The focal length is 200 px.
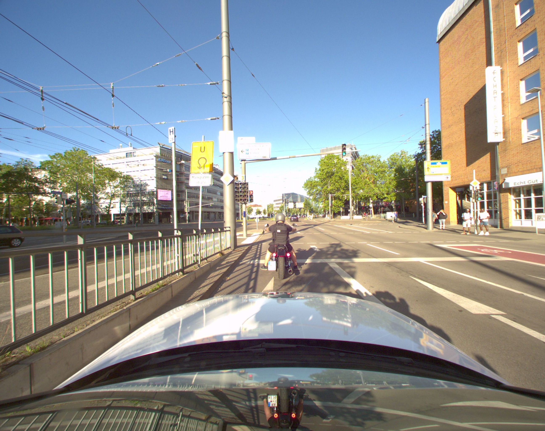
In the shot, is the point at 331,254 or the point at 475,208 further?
the point at 475,208

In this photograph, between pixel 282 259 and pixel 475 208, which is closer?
pixel 282 259

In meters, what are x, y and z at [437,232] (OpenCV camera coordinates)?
(12.64, 1.42, 15.97)

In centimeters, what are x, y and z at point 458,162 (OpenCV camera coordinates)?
(1764, -497, 1976)

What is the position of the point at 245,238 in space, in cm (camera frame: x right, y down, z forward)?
(-197, 157, 1322)

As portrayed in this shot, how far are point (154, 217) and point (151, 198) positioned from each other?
237 inches

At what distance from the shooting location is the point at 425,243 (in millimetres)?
10402

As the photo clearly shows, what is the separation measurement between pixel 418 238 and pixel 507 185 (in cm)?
962

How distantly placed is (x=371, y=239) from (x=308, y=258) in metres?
6.92

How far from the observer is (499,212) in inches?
630

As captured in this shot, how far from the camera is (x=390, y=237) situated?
1318 cm

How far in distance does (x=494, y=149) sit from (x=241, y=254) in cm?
2195

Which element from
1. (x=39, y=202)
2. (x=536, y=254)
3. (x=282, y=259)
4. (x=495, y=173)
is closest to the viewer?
(x=282, y=259)

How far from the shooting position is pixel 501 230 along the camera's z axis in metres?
14.7

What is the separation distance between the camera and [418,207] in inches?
1320

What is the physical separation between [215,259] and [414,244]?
9618 mm

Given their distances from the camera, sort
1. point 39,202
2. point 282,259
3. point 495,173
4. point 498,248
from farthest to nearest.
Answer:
point 39,202, point 495,173, point 498,248, point 282,259

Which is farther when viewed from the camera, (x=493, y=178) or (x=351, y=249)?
(x=493, y=178)

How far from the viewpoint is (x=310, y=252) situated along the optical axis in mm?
8272

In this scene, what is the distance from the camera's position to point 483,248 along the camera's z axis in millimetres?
8743

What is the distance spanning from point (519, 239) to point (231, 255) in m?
15.3

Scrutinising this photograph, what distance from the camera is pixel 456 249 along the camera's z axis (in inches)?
334

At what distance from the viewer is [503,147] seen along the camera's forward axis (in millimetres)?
15657
